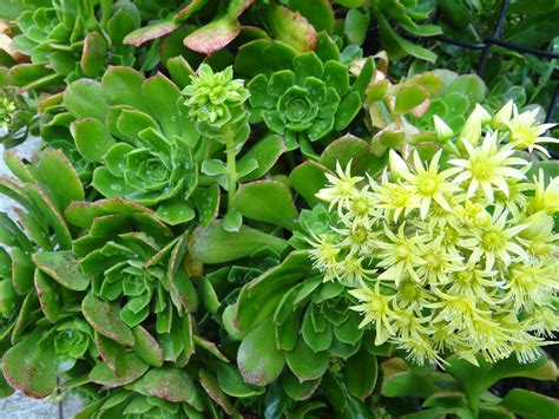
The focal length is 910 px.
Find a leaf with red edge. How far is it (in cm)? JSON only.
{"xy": [172, 386], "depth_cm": 66.3}
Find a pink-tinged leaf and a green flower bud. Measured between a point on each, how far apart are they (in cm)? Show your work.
Pink-tinged leaf: pixel (150, 32), depth ≈ 70.9 cm
Green flower bud: pixel (215, 96), depth ≈ 59.8 cm
Difference in the image plane ≈ 8.6 cm
Depth difference = 70.9 - 59.8 = 11.1 cm
Distance = sqrt(difference in the image plane^2 + depth difference^2) = sqrt(8.6^2 + 11.1^2) = 14.0 cm
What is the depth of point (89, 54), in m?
0.731
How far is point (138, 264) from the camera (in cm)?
66.3
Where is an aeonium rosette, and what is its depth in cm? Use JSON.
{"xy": [137, 139], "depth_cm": 69.9}
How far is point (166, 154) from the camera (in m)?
0.693
